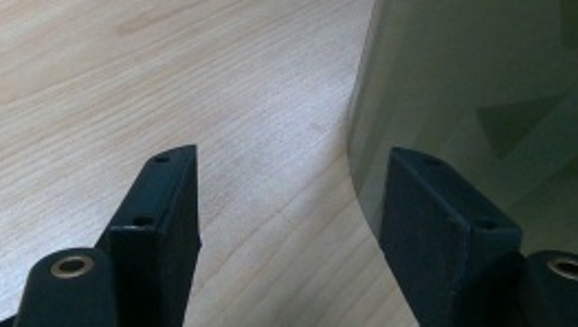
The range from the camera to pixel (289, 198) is 6.7 in.
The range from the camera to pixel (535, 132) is 4.3 in.
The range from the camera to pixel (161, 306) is 3.0 in.
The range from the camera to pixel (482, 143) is 4.0 in.
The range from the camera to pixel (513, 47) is 4.0 in.
